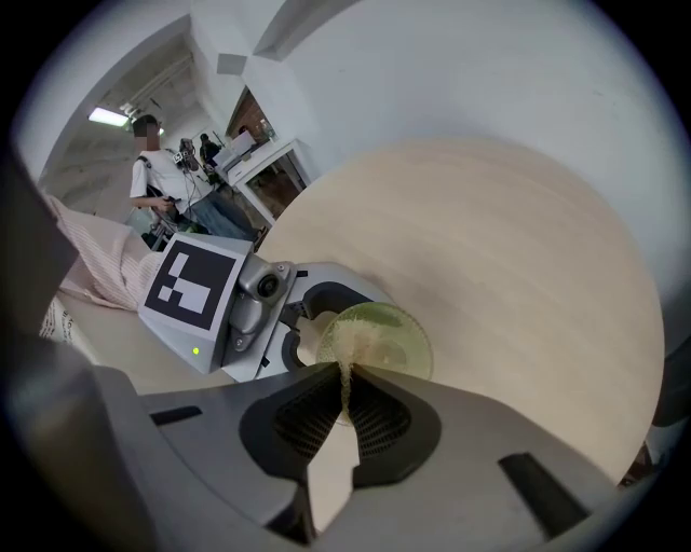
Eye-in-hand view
**Question:** Depth-wise, the surface at 484,226 or the surface at 333,229: which comes first? Reply in plain English.
**Answer:** The surface at 484,226 is nearer the lens.

**Question:** Using depth, how far is the surface at 307,161 from the surface at 463,385? Reply in plain English.
**Answer:** About 1.480m, straight-line.

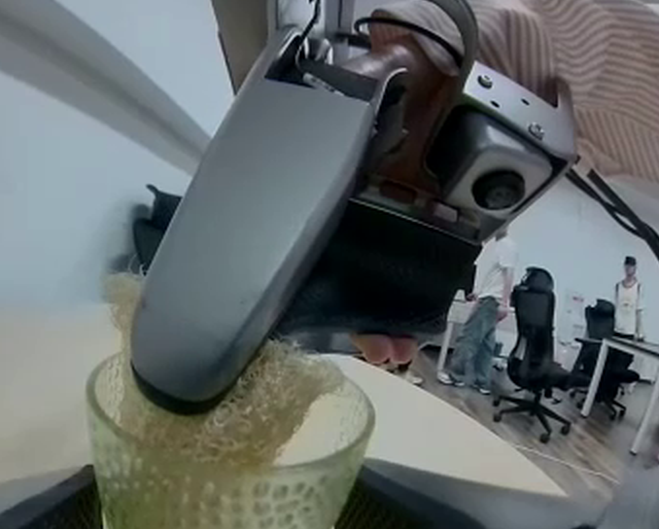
**Question:** Depth-wise, the surface at 208,78 or the surface at 8,88: which comes first? Reply in plain English.
**Answer:** The surface at 8,88 is nearer the lens.

**Question:** Using depth, how far is the surface at 208,78 from the surface at 8,88? Reply in plain English.
**Answer:** About 0.919m, straight-line.

